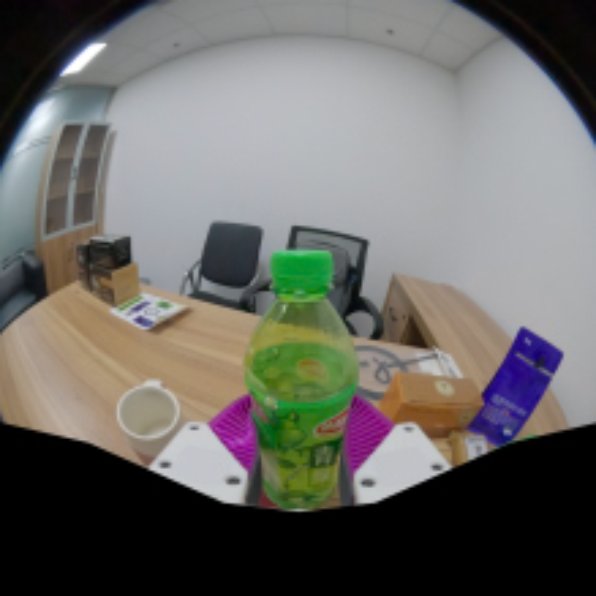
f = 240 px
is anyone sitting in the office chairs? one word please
no
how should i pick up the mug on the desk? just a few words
keep it upright, grip gently
Verify: the white cup at (148, 412) has smaller depth from the camera than the point at (431, 401).
Yep.
I need to know which is nearer the camera, the spot at pixel (213, 121) or the spot at pixel (363, 450).
The spot at pixel (363, 450).
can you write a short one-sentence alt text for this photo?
a gripper holds a green drink bottle over a wooden desk in an office with white walls.
